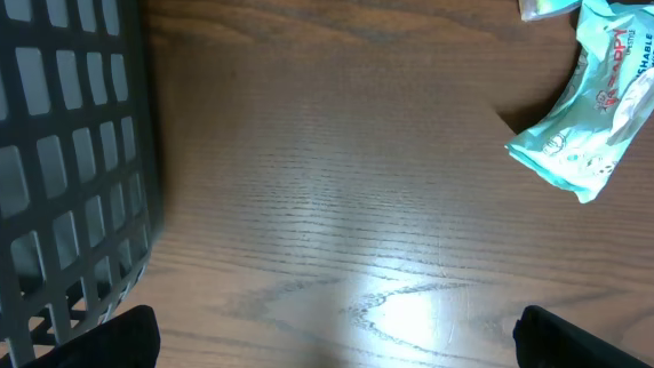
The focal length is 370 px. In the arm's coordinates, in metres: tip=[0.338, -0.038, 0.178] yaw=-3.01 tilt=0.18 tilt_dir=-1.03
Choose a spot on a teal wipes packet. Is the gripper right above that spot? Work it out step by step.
Teal wipes packet: at (636, 38)
Spot straight below the gripper: (351, 169)
Offset right in the image ≈ 0.152 m
Offset up in the image ≈ 0.085 m
Image right, in the arm's axes = (cos(yaw), sin(yaw)) = (cos(-3.01), sin(-3.01)) = (-0.991, -0.131)
Image up, in the arm's axes = (-sin(yaw), cos(yaw)) = (0.131, -0.991)
Move = offset right × image right + offset up × image up = 0.152 × (-0.991, -0.131) + 0.085 × (0.131, -0.991) = (-0.139, -0.104) m
Target = tip + move = (0.338, -0.038) + (-0.139, -0.104) = (0.199, -0.142) m
Distance to move = √((-0.139)² + (-0.104)²) = 0.174 m
Lined up (within 0.02 m)? 0.174 ≥ 0.02, so no
